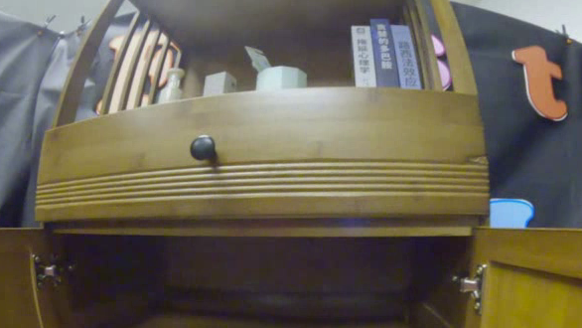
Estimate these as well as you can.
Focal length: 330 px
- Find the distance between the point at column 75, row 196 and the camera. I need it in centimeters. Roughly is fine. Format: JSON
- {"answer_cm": 35}
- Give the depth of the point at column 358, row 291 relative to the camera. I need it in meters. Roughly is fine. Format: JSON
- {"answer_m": 0.61}
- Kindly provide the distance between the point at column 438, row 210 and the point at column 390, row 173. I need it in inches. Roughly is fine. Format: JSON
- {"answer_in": 2}
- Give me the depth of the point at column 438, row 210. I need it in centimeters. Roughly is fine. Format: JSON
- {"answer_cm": 27}
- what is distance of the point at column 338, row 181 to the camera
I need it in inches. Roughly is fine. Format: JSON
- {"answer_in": 11}
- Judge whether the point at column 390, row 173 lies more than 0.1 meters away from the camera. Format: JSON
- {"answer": true}
